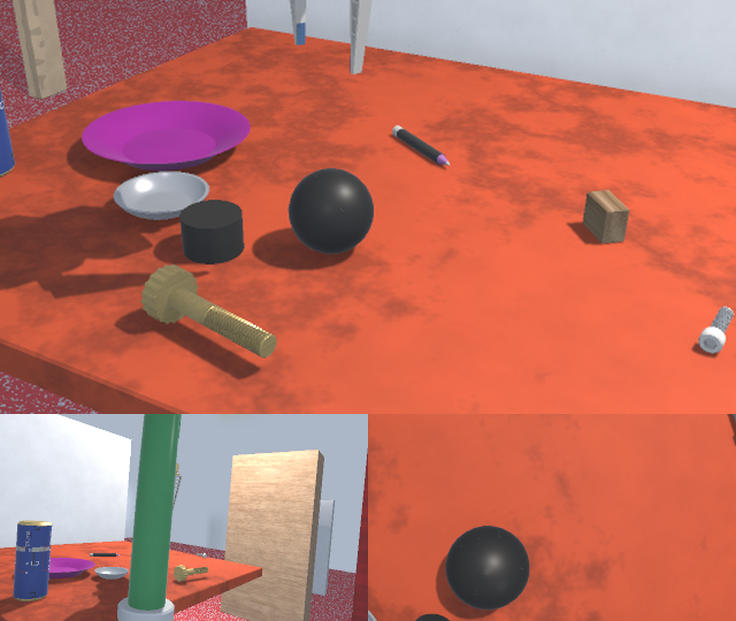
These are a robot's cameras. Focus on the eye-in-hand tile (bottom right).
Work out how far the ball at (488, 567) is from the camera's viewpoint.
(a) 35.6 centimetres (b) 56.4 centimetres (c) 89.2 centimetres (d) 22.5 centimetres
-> d
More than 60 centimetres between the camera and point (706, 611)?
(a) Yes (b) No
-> b
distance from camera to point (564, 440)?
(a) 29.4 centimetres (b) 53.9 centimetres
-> a
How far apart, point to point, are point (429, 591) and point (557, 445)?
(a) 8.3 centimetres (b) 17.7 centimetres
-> b
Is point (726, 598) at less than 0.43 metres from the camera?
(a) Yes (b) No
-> a
